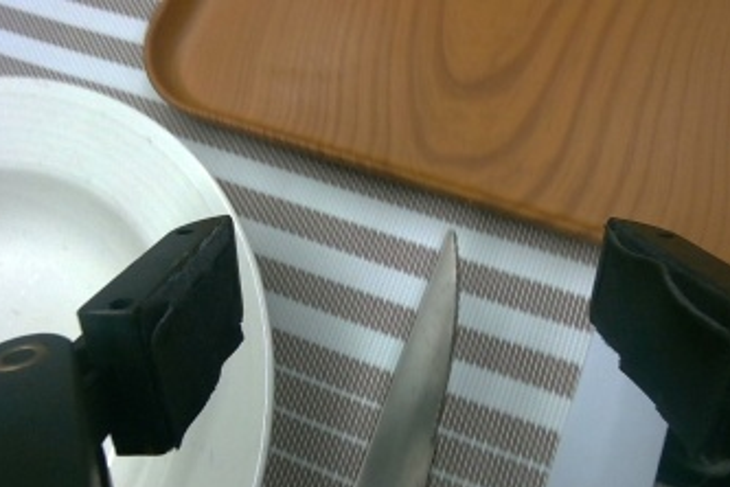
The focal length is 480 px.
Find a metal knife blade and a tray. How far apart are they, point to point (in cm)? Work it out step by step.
Metal knife blade: pixel (413, 374), depth ≈ 15.9 cm
Tray: pixel (533, 91), depth ≈ 17.8 cm
Difference across the image ≈ 11.2 cm
Depth difference = 17.8 - 15.9 = 1.9 cm
Total distance = √(difference across the image² + depth difference²) = √(11.2² + 1.9²) = 11.4 cm
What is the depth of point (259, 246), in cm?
17.7
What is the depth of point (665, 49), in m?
0.18
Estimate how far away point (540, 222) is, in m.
0.16
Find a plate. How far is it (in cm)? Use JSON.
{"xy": [16, 220], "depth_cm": 17.3}
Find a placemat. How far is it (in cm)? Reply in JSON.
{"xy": [511, 363], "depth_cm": 15.9}
